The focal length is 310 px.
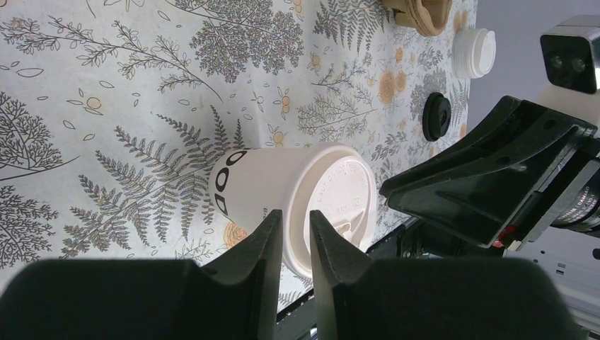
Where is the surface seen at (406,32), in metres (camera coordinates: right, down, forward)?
(0.156, -0.209, 0.449)

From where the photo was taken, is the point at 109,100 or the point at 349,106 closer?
the point at 109,100

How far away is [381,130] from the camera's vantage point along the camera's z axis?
0.441 meters

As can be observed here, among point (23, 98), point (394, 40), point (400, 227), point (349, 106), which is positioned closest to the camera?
point (23, 98)

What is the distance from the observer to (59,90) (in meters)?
0.176

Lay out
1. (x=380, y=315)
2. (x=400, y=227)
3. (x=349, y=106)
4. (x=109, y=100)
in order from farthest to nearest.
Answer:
(x=400, y=227) > (x=349, y=106) > (x=109, y=100) > (x=380, y=315)

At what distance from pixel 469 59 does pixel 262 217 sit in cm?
56.0

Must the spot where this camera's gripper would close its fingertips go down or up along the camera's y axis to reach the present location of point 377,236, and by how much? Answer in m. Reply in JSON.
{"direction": "down", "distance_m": 0.081}

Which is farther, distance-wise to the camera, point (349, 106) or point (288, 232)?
point (349, 106)

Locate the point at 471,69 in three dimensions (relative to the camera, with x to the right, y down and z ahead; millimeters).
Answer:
(325, -199, 575)

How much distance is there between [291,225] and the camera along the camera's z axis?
17.3 centimetres

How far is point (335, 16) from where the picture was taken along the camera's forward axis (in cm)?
33.4

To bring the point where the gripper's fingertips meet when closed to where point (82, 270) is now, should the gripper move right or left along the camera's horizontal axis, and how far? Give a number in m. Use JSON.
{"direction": "left", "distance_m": 0.022}

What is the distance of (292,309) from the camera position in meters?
0.362

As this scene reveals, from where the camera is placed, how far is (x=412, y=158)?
0.531m

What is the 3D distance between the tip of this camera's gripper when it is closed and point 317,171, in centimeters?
3.4

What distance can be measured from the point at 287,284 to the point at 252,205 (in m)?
0.182

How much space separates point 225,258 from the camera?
85 millimetres

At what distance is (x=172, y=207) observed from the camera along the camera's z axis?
236 millimetres

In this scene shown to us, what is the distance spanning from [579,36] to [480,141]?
0.083 m

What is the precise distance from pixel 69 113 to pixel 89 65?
32mm

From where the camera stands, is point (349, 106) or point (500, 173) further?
point (349, 106)

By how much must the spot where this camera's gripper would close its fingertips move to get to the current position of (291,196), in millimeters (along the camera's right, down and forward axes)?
(-4, -6, 20)

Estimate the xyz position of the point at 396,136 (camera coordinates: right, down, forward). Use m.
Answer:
(0.149, -0.058, 0.477)

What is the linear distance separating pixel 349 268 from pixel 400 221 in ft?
1.598

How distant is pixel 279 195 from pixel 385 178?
1.073 ft

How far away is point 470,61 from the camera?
565 millimetres
